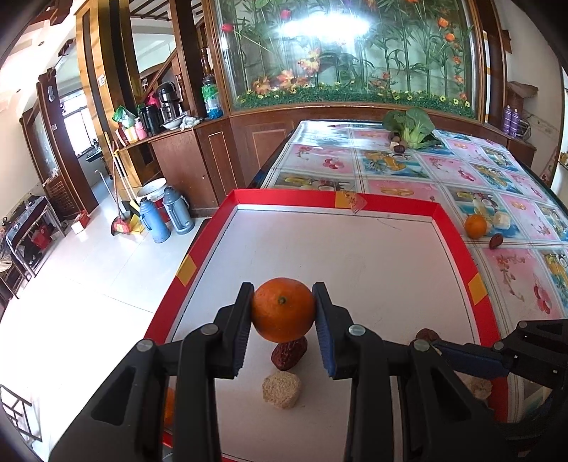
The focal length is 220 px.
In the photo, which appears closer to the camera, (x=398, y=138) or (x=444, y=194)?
(x=444, y=194)

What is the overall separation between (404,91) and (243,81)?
1050 millimetres

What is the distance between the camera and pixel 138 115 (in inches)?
45.21

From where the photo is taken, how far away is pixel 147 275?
128.2 centimetres

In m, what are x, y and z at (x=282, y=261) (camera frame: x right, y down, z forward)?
(0.000, 0.025, 0.205)

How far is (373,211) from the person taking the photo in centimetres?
24.1

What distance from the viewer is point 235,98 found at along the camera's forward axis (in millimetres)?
1233

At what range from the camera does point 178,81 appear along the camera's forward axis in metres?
1.214

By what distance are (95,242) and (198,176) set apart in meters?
1.526

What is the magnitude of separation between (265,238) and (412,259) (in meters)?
0.154

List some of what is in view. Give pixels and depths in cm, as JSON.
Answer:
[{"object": "red-rimmed tray", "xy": [398, 205], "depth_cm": 23.1}, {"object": "orange", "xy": [283, 309], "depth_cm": 9.3}, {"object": "tan crumbly block", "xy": [282, 389], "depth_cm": 10.5}, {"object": "red date", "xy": [289, 354], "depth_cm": 12.3}]

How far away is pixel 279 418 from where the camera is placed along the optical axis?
3.98 inches

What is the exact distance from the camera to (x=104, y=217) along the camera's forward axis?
211.5cm

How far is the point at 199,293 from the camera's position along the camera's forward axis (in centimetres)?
18.1

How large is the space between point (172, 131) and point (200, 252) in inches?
53.93

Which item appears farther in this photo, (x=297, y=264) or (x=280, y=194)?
(x=280, y=194)

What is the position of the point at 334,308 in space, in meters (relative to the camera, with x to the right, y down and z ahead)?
(0.023, 0.033, 0.092)

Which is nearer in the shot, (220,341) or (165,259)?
(220,341)
